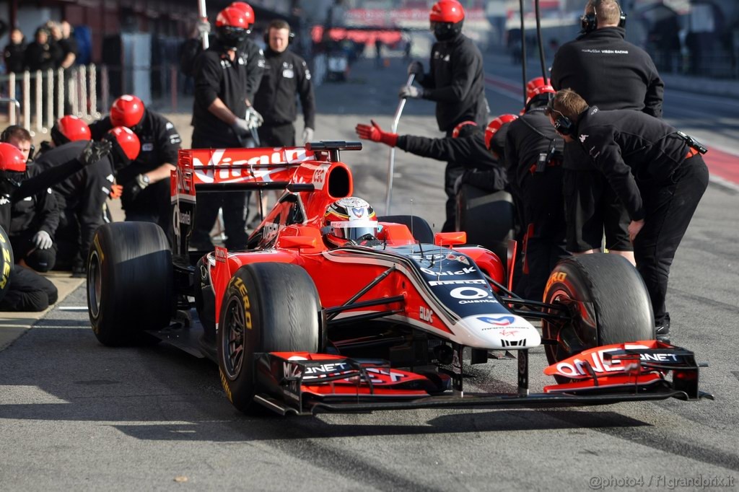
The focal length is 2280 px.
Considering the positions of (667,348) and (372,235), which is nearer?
(667,348)

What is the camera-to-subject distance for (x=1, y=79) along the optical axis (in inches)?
1494

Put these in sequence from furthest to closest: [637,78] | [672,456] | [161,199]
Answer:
[161,199]
[637,78]
[672,456]

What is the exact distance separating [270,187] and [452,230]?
4453 mm

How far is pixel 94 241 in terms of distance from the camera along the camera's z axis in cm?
1523

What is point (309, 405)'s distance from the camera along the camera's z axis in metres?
10.2

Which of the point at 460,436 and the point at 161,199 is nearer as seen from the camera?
the point at 460,436

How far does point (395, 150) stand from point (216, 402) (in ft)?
96.4

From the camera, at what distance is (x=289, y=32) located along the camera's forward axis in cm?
2447

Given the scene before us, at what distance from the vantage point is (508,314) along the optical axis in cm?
1074

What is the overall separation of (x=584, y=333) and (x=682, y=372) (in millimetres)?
776

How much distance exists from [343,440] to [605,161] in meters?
3.28

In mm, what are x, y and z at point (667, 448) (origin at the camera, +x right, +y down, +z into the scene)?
(1343, 911, 10266)

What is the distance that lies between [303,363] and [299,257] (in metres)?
2.70

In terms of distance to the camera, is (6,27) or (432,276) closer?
(432,276)

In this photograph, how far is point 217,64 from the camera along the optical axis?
878 inches

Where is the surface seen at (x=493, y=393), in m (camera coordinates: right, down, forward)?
(0.61, 0.72, 11.15)

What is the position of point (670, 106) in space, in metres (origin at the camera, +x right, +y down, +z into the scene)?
(8.66, -4.02, 65.69)

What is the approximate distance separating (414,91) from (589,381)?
35.7ft

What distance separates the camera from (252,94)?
2327 cm

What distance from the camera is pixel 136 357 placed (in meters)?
14.3

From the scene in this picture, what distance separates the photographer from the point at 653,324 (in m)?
11.6

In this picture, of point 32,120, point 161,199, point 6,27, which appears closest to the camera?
point 161,199
